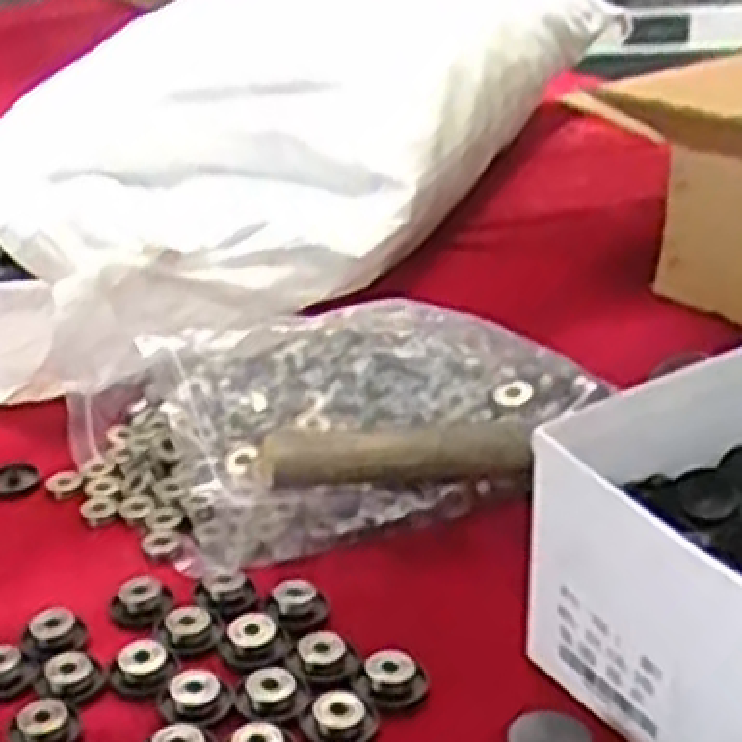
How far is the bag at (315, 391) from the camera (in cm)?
73.0
